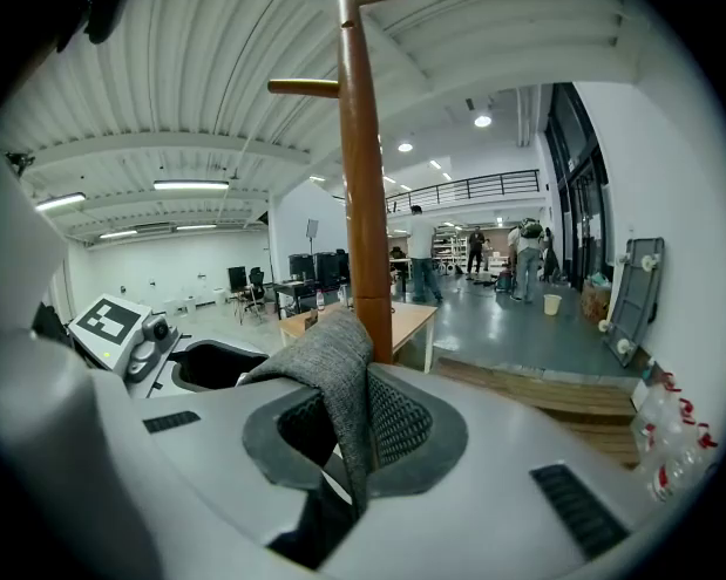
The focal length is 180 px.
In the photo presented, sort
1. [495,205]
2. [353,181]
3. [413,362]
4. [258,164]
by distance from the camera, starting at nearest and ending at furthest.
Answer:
[353,181], [413,362], [258,164], [495,205]

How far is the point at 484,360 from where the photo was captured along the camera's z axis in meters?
1.399

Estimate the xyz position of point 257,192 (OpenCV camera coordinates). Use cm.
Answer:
(-240.3, -218.6, 335.8)

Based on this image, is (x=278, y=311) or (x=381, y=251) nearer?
(x=381, y=251)

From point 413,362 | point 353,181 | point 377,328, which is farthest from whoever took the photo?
point 413,362

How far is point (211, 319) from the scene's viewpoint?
3.858m

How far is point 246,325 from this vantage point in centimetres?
344.1

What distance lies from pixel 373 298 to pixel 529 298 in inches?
138.83

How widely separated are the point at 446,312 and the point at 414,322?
1650 millimetres

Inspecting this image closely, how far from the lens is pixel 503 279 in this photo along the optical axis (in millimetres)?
3024

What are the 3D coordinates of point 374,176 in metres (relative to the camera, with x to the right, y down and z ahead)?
(0.008, -0.083, 0.115)

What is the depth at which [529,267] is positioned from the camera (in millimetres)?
2207

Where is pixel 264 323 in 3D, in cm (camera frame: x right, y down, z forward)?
(-207.8, 73.1, 346.0)

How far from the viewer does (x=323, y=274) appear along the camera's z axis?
4.733 meters

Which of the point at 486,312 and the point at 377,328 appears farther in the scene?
the point at 486,312

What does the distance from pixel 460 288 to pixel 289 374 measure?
4.283 meters

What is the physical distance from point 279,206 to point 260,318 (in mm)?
2594

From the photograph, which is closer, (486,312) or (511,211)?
(486,312)

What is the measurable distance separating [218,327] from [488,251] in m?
7.685

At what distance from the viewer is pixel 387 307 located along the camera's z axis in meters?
0.141

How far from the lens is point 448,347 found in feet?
5.621

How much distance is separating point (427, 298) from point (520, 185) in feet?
14.771

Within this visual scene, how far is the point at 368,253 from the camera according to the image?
0.129 meters
